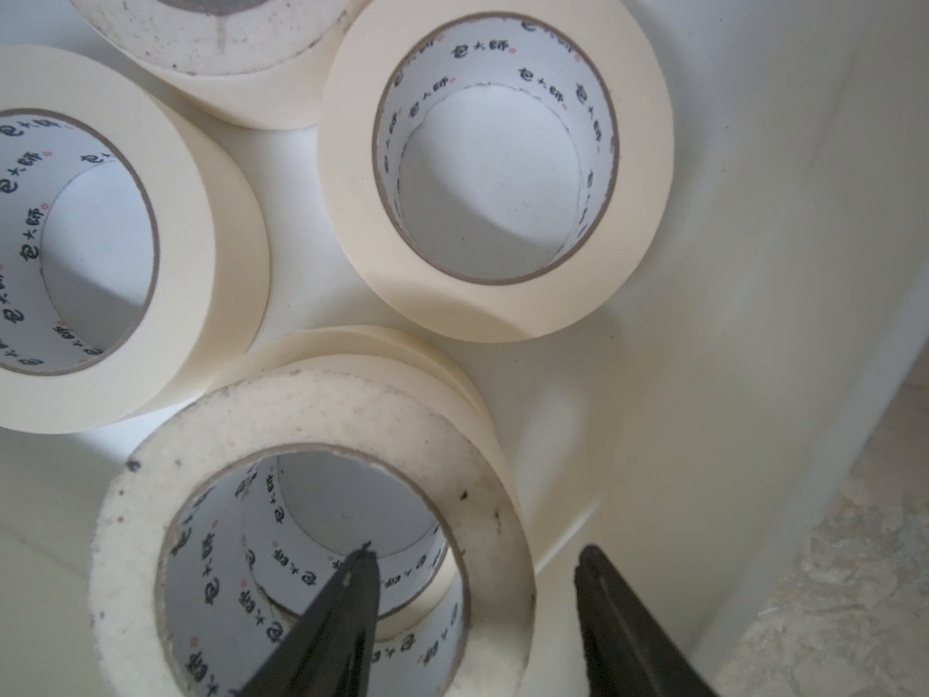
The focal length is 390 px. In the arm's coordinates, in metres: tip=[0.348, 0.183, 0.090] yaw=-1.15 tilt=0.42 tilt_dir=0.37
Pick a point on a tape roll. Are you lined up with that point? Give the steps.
Tape roll: pixel (43, 132)
Going straight down, the gripper lands at: (474, 561)
Offset right in the picture ≈ -0.148 m
Offset up in the picture ≈ 0.117 m
Picture right, in the arm's axes = (cos(yaw), sin(yaw)) = (cos(-1.15), sin(-1.15)) = (0.408, -0.913)
Picture up, in the arm's axes = (-sin(yaw), cos(yaw)) = (0.913, 0.408)
Move = offset right × picture right + offset up × picture up = -0.148 × (0.408, -0.913) + 0.117 × (0.913, 0.408) = (0.046, 0.183) m
New position = tip + move = (0.348, 0.183) + (0.046, 0.183) = (0.394, 0.366) m
Length of the move = √(0.046² + 0.183²) = 0.189 m
Lined up (within 0.02 m)? 0.189 ≥ 0.02, so no
